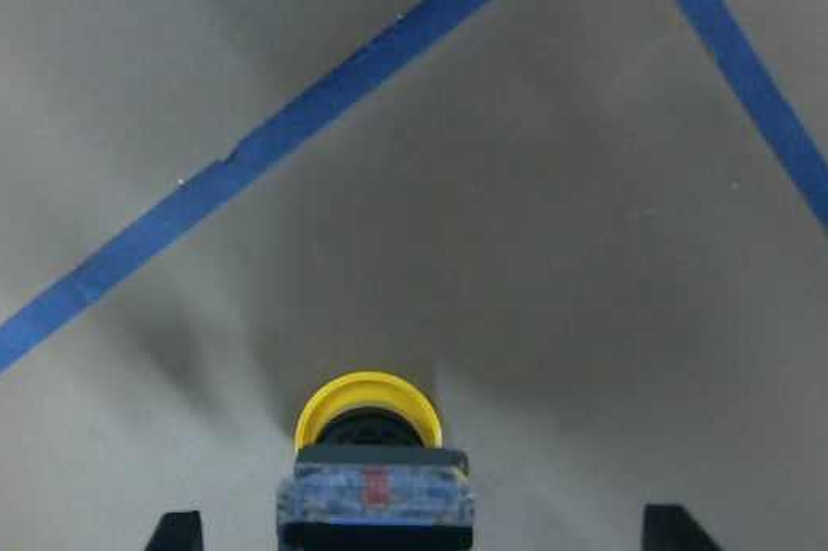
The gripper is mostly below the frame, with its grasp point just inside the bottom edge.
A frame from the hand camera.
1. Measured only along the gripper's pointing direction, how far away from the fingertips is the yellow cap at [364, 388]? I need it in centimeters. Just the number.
3.8
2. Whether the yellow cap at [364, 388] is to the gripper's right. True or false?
false
